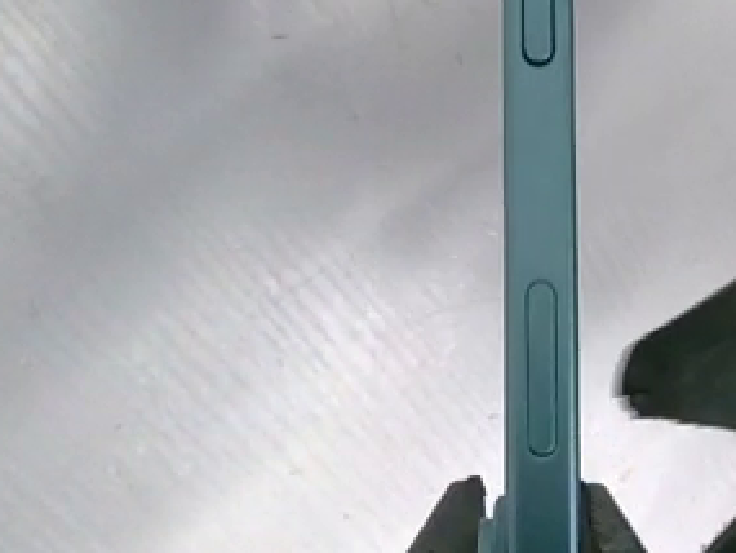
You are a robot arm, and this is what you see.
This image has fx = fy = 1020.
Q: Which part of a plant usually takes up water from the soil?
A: The roots
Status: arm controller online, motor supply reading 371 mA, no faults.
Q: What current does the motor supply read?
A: The motor supply reads 371 mA.
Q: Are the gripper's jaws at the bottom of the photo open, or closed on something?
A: Closed on something
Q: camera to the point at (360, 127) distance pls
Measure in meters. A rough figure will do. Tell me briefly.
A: The estimated depth of the point at (360, 127) from the camera is 0.27 m.
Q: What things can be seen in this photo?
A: A teal phone edge, dark gripper parts, a shiny grey surface
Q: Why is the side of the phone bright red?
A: The side of the phone isn't red; it's a teal colour.
